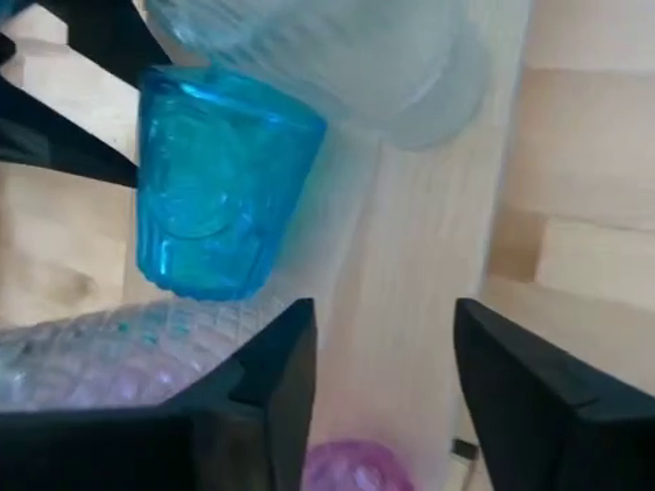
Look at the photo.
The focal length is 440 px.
What's the camera's distance to the spot at column 321, row 138? [mm] Roughly is fine. Reply in plain English. -> The camera is 194 millimetres from the spot at column 321, row 138.
Could you estimate how far the spot at column 11, row 317 is from the camera? [mm] Roughly is fine. Reply in plain English. -> Its depth is about 585 millimetres.
Using depth, how far is the spot at column 119, row 141 from the spot at column 11, row 317? [mm] Roughly is fine. Reply in plain English. -> Around 295 millimetres.
